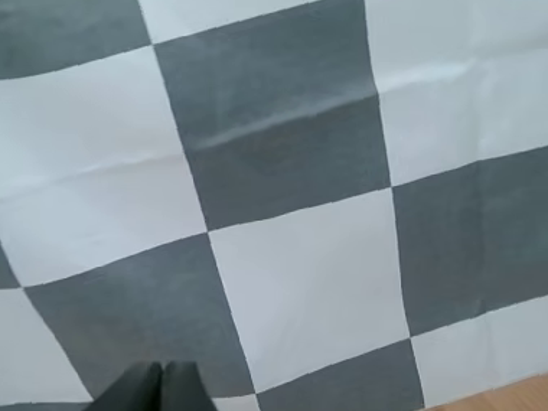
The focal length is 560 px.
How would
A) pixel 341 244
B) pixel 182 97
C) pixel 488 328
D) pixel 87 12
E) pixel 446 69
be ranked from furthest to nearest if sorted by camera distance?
pixel 488 328 → pixel 341 244 → pixel 446 69 → pixel 182 97 → pixel 87 12

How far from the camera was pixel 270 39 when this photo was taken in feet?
1.371

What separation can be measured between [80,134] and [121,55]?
0.066m

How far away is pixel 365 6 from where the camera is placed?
1.389 feet

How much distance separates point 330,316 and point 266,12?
26.6 centimetres

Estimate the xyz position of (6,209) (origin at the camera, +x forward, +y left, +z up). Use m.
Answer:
(0.414, 0.205, -0.003)

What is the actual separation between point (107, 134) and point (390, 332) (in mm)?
313

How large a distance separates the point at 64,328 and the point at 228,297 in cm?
14.5

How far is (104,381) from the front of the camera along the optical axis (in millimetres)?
499

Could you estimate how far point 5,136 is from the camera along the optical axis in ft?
1.303

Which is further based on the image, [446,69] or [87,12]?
[446,69]

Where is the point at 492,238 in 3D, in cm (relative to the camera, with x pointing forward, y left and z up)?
(51.8, -19.4, -3.0)

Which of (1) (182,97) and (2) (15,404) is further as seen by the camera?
(2) (15,404)

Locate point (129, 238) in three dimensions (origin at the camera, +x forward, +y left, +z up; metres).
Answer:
(0.447, 0.118, -0.027)

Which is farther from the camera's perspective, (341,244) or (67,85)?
(341,244)

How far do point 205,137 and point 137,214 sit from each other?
0.082 m

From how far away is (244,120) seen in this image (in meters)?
0.434

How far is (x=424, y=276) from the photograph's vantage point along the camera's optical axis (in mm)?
520

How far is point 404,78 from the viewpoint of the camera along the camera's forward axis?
17.74 inches

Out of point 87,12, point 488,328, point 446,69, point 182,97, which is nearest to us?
point 87,12

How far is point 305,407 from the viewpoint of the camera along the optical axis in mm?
529

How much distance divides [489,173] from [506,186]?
21 millimetres

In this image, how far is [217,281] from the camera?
1.573 feet
